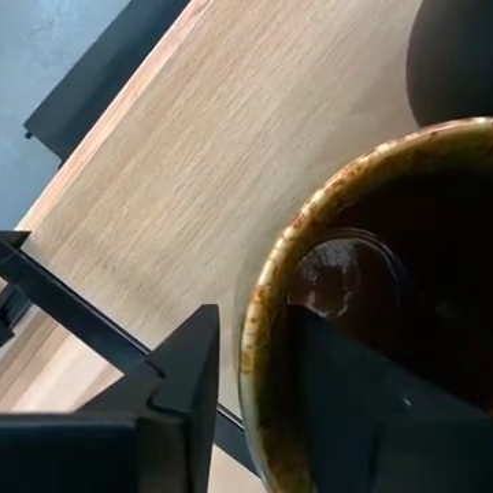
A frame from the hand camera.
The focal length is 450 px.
Input: How far away from the fingertips is the tan-brown mug located at (463, 275)?
A: 184mm B: 88mm
Output: B
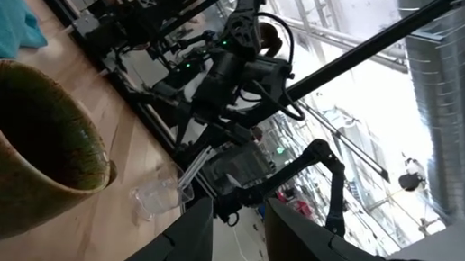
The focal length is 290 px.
Input: How far away from the fingertips is the brown mug located at (8, 150)?
A: 123mm B: 74mm C: 203mm
Output: A
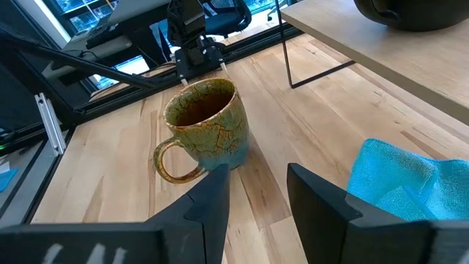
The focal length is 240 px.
Input: How far away from the fingertips is the tan-brown handled mug located at (206, 127)?
A: 175mm B: 107mm C: 287mm D: 470mm
Output: A
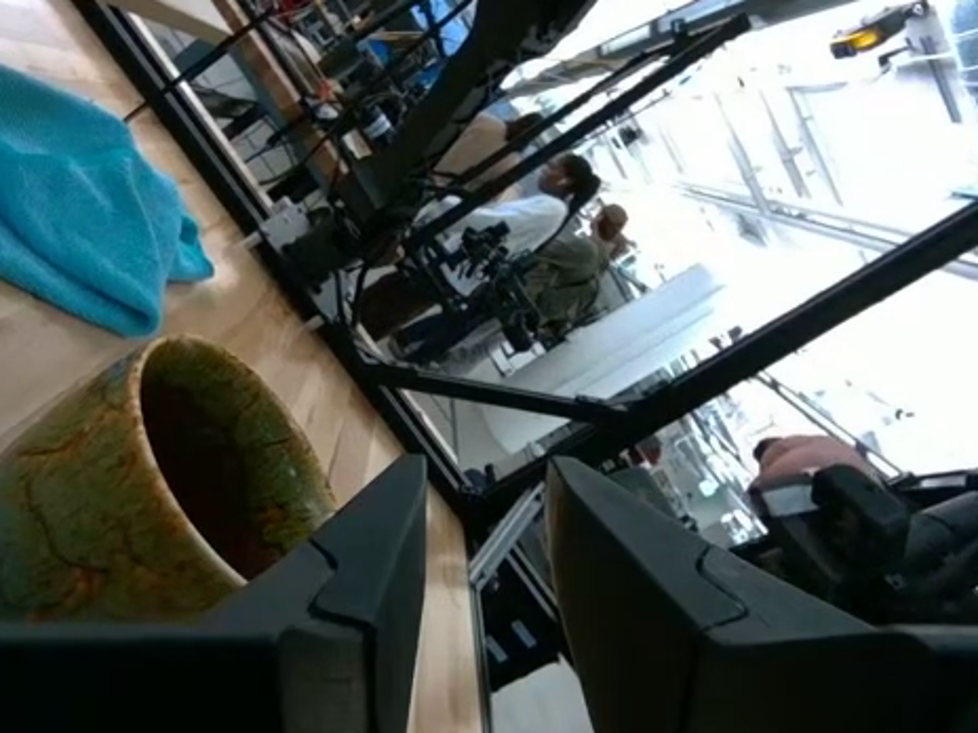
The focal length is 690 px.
Input: How far away from the fingertips is the tan-brown mug located at (159, 493)?
A: 44mm B: 67mm C: 103mm D: 158mm
Output: C
